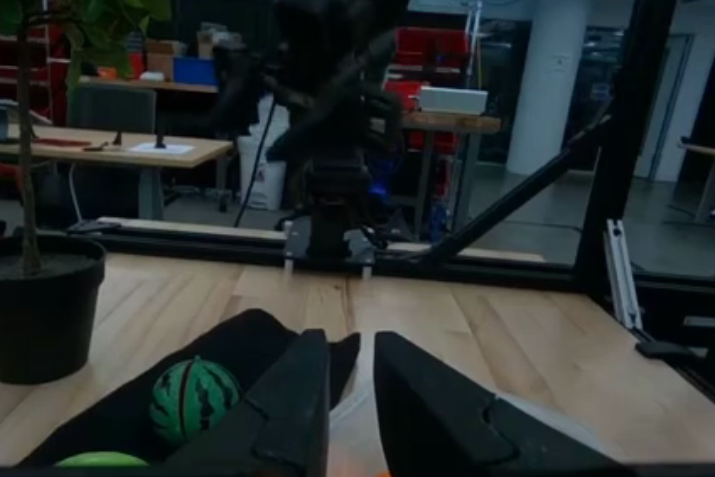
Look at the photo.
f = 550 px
> whats the distance gripper tips -> the plant pot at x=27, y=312
39.3 cm
